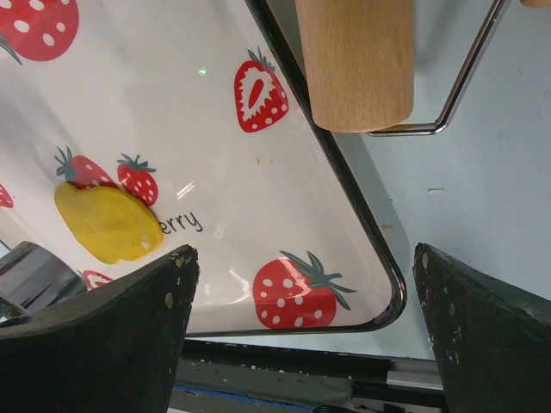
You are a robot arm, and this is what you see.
Work out how far the spot at pixel column 120, row 115 is from the camera's viewpoint.
[A] 11.0 cm
[B] 47.7 cm
[C] 22.9 cm
[C] 22.9 cm
What is the depth value of the spot at pixel column 225, row 169?
[A] 21.9 cm
[B] 10.6 cm
[A] 21.9 cm
How far does the wooden roller @ column 360, row 59 lie from the point of view of this shot?
[A] 21.0 cm
[B] 11.9 cm
[B] 11.9 cm
Let me know the depth of the spot at pixel column 188, row 45.
[A] 18.2 cm
[B] 34.5 cm
[A] 18.2 cm
How far is the spot at pixel column 12, row 224 from me, looking through this camera?
[A] 64.0 cm
[B] 110.9 cm
[C] 21.3 cm
[D] 36.9 cm
[D] 36.9 cm
please estimate depth for the spot at pixel column 148, row 385
[A] 17.2 cm
[B] 6.6 cm
[C] 28.0 cm
[D] 10.6 cm
[D] 10.6 cm
What's the distance to the spot at pixel column 398, row 83 from the camera position?
[A] 19.8 cm
[B] 12.3 cm
[C] 50.9 cm
[D] 31.7 cm
[B] 12.3 cm
